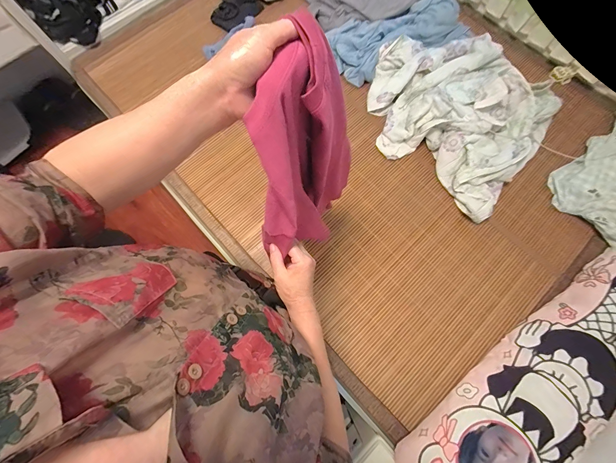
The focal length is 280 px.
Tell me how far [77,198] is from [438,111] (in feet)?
3.410

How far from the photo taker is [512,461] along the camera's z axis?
0.657 meters

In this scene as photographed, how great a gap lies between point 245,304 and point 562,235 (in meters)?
1.143

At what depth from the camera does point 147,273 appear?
0.892 feet

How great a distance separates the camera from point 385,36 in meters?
1.138

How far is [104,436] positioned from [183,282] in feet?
0.474

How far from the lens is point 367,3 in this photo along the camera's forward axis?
3.755ft

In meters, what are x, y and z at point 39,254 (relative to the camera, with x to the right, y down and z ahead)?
(-0.213, 0.018, 0.219)

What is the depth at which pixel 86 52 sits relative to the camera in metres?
1.119

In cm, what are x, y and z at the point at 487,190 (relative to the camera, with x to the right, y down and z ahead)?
(61.7, -14.0, 95.4)

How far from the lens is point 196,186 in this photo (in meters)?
1.002

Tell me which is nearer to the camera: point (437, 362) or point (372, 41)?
point (437, 362)

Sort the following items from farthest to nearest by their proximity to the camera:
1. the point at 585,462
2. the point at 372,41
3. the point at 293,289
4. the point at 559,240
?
the point at 372,41, the point at 559,240, the point at 585,462, the point at 293,289

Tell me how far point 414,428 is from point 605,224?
0.889 m

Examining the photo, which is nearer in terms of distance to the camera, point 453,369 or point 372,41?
point 453,369

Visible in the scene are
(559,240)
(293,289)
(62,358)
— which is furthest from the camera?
(559,240)

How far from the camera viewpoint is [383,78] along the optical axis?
107.2 cm

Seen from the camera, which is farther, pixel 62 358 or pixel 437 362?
pixel 437 362

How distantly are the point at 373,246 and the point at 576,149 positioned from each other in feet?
2.839

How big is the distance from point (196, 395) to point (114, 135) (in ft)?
0.868

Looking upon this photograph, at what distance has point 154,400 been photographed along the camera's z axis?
0.207m

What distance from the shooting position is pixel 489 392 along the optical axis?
74.0 centimetres

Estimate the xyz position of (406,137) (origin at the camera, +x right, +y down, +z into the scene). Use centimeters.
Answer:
(35.1, -33.7, 98.9)
